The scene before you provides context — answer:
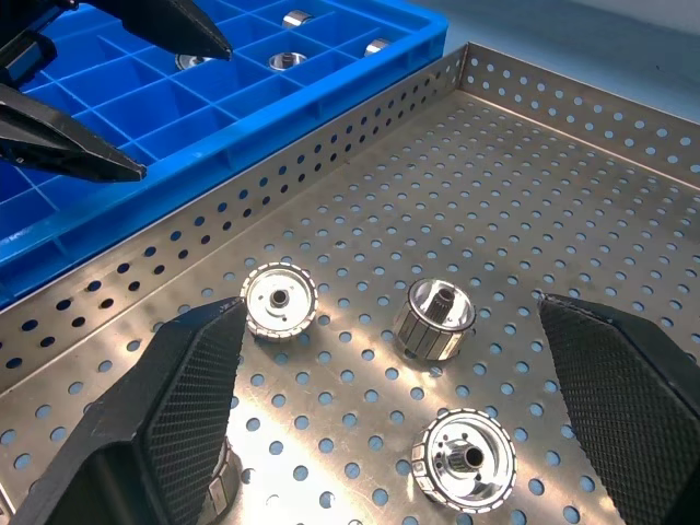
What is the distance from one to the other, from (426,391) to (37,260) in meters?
0.200

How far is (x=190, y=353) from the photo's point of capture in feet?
0.233

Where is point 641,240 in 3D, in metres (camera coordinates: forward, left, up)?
(0.295, -0.203, 0.015)

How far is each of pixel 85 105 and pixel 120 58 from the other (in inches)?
2.74

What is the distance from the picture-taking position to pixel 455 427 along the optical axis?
0.605ft

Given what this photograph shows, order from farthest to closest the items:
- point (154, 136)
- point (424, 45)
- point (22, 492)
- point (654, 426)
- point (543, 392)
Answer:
1. point (424, 45)
2. point (154, 136)
3. point (543, 392)
4. point (22, 492)
5. point (654, 426)

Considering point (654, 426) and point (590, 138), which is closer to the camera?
point (654, 426)

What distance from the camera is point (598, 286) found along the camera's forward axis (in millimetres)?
269

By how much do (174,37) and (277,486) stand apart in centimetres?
21.4

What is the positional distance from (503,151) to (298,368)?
0.818 ft

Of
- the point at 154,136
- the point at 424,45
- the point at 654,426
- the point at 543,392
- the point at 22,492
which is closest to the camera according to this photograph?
the point at 654,426

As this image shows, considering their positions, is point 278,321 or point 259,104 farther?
point 259,104

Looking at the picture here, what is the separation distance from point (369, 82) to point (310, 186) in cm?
9.0

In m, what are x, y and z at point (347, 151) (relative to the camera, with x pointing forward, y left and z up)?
(0.333, -0.002, 0.085)

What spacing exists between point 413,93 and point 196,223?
0.709 ft

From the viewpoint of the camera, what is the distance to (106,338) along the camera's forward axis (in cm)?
23.6

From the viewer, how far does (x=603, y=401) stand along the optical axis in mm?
78

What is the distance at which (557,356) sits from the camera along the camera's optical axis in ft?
0.314

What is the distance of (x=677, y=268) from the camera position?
28.0 cm

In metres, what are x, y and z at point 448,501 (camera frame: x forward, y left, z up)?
(0.168, -0.041, -0.093)

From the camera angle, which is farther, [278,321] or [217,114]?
[217,114]

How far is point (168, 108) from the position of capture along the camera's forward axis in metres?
0.335

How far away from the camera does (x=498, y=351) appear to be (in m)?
0.241
